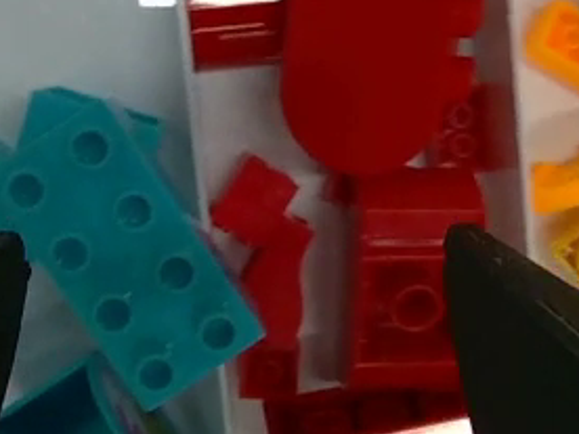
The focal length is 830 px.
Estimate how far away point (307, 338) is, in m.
0.233
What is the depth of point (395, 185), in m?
0.207
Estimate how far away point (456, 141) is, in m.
0.224
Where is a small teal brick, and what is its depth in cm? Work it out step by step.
Position in the image: (97, 217)
Opposite edges: (38, 137), (204, 376)
Size in the image = sqrt((204 - 38)^2 + (376 - 137)^2) = 291 px
Real size ≈ 6.4 cm
Distance from the camera = focal length * real size / size in the image = 830 * 6.4 / 291 = 18.3 cm
